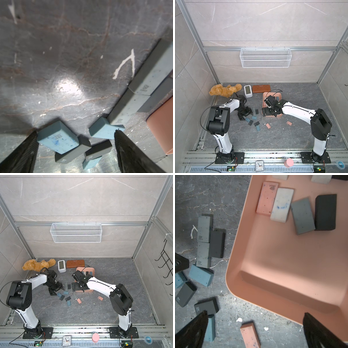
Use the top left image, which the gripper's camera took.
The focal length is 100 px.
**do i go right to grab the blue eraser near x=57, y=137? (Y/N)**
N

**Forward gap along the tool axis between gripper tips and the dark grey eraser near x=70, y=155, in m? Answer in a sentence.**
Measured along the approach axis, the fingertips are short of the dark grey eraser near x=70, y=155 by 0.010 m.

